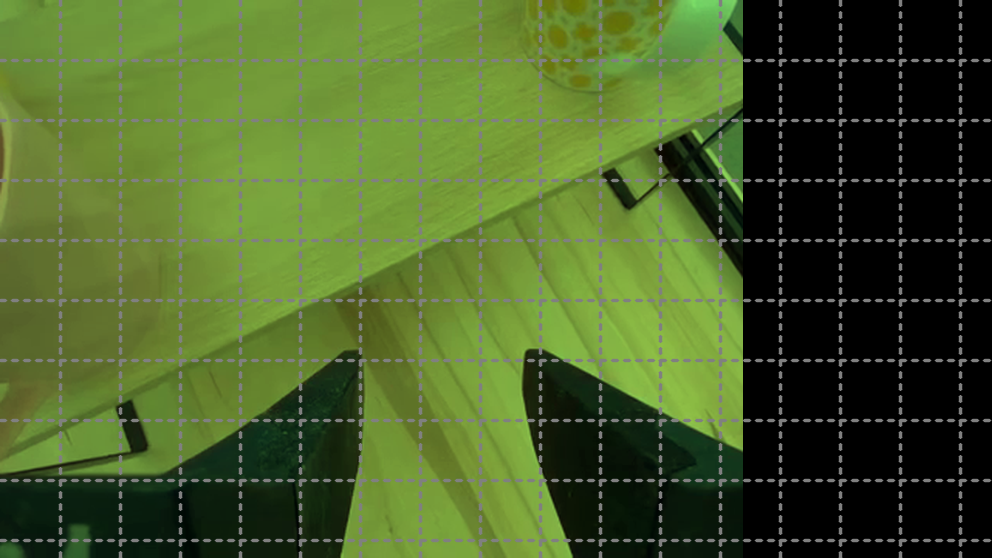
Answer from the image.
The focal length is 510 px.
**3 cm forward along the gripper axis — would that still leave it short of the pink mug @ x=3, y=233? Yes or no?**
no

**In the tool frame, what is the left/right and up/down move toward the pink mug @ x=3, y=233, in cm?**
left by 10.2 and up by 2.6

